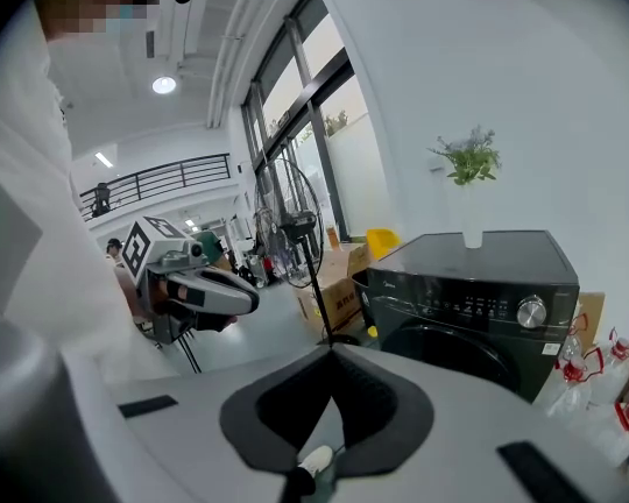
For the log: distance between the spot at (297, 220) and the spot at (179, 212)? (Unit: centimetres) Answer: Looks like 472.5 centimetres.
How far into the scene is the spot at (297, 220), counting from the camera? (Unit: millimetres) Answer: About 1022 millimetres.
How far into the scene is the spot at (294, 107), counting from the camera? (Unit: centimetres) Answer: That's 199.6 centimetres.
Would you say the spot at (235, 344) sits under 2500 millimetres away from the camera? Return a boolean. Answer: true
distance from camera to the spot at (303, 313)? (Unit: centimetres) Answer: 177.6 centimetres.
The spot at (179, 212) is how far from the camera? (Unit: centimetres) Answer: Depth: 409.6 centimetres.
